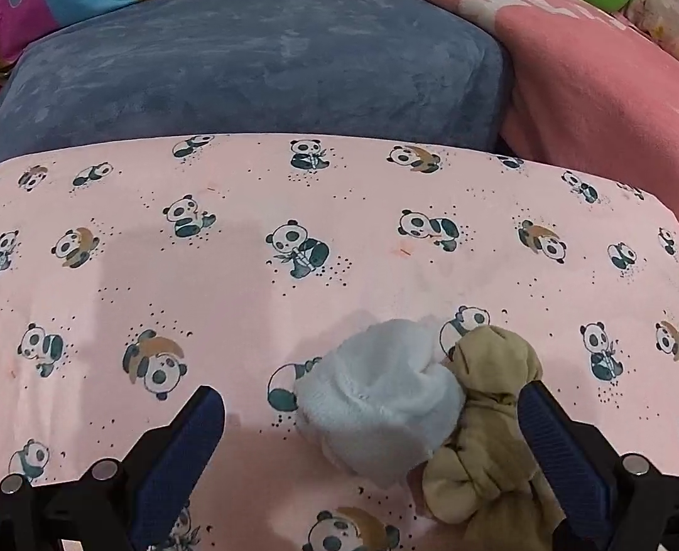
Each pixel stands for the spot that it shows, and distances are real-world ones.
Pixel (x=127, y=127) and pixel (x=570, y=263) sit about 37.4 cm from each other.
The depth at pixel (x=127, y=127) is 29.9 cm.
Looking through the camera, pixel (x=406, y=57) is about 42.3 cm away.
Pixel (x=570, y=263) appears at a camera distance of 21.0 cm.
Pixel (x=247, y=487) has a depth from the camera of 13.4 cm.
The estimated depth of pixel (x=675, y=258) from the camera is 22.8 cm.
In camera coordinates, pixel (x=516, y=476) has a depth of 11.3 cm.
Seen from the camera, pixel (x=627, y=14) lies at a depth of 65.9 cm.
